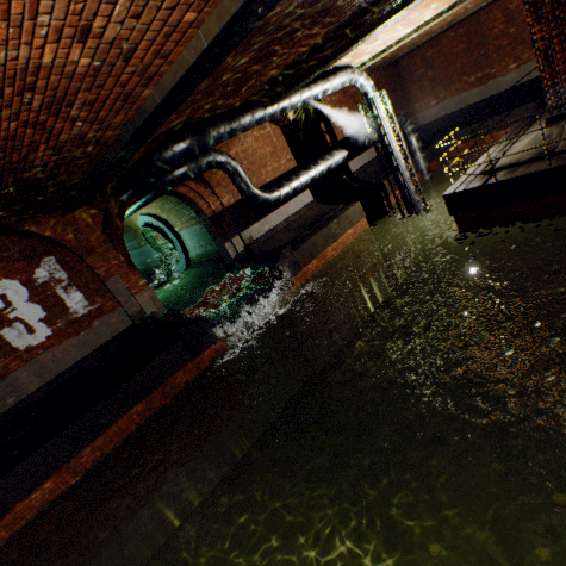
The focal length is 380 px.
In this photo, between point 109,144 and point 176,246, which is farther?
point 176,246

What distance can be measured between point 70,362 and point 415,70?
22097 mm

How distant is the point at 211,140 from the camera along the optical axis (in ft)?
31.3

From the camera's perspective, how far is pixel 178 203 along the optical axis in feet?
53.4

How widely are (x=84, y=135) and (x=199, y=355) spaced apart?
7.22 metres

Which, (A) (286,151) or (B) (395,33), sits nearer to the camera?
(B) (395,33)

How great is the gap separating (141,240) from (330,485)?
55.5 feet

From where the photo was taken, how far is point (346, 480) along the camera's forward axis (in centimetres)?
1041

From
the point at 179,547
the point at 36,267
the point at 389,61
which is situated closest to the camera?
the point at 179,547

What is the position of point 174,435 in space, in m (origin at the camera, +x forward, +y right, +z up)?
(10.71, -3.01, -4.27)

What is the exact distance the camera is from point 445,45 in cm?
1973

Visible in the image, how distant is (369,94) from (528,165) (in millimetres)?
6036

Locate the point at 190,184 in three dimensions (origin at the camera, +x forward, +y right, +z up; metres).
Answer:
(13.70, -3.25, 3.48)

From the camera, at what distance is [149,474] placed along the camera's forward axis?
1025cm

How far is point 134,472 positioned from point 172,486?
121 centimetres

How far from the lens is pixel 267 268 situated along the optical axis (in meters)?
13.3

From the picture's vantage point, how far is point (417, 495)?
9101 millimetres

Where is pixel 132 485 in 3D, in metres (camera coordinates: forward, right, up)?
(9.99, -3.89, -5.28)

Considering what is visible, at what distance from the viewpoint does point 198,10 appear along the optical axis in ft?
10.8

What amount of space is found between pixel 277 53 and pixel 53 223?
7.22m

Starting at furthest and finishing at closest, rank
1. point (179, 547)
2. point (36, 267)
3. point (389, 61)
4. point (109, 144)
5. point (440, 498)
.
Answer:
point (389, 61), point (36, 267), point (179, 547), point (440, 498), point (109, 144)

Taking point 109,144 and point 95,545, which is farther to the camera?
point 95,545

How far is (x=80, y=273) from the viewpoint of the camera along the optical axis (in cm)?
1160
